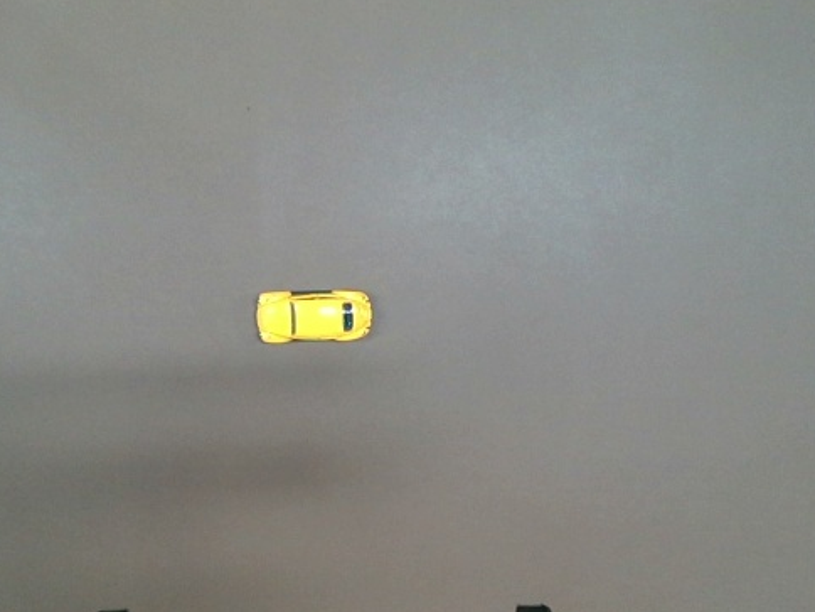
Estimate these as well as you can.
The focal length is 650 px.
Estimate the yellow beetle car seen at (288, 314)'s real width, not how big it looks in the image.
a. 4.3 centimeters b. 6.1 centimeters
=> a. 4.3 centimeters
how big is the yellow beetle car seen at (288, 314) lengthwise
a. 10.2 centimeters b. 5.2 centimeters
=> a. 10.2 centimeters
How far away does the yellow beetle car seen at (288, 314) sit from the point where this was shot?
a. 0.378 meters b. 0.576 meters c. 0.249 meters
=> b. 0.576 meters
